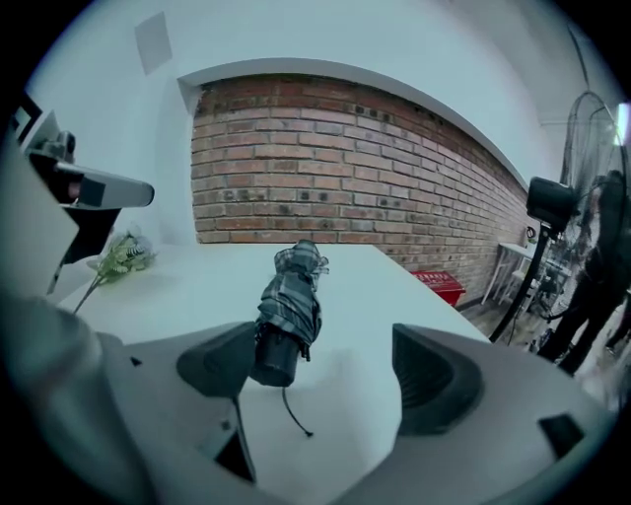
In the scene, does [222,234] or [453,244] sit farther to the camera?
[453,244]

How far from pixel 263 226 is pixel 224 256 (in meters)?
0.29

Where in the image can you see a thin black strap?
(292, 415)

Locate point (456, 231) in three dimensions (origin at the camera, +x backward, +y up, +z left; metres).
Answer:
(-0.777, 0.123, -0.896)

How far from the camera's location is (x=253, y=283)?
245 millimetres

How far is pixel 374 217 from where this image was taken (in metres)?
0.67

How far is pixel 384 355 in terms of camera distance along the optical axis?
5.13 inches

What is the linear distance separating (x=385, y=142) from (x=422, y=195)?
1.098 ft

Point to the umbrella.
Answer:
(291, 302)

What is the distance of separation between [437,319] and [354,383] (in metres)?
0.15

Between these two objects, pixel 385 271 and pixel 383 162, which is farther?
pixel 383 162

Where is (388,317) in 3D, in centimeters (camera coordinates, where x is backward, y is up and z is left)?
(-18.2, -9.2, -9.2)

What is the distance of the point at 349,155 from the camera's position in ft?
1.85

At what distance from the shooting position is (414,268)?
0.80 meters

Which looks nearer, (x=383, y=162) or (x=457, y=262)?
(x=383, y=162)

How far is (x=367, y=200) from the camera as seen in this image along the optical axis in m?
0.64

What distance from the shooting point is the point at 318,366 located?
0.12 m

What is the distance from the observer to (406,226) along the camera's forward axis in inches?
27.82

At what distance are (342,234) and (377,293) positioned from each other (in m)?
0.46
